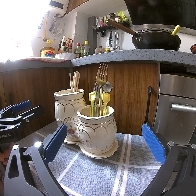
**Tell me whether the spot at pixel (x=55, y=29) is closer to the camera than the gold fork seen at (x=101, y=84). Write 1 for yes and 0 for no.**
0

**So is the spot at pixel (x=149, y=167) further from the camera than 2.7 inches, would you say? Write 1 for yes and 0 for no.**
1

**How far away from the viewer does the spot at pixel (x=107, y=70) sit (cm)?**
Looks like 40.5 centimeters.

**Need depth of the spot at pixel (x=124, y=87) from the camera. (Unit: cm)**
37.5 centimeters.

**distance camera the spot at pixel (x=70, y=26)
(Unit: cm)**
85.3 centimeters or so.

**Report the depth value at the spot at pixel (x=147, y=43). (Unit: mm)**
415 millimeters.

